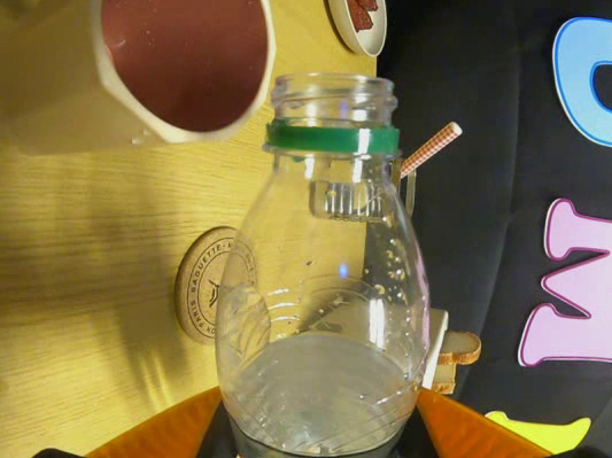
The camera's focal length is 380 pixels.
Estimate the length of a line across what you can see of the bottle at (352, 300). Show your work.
Actual size ≈ 5.9 cm
Endpoints: (217, 317), (428, 291)
Apparent size = √((428 - 217)² + (317 - 291)²) = 213 px
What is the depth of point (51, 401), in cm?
12.6
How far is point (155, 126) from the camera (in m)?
0.07
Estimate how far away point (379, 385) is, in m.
0.09
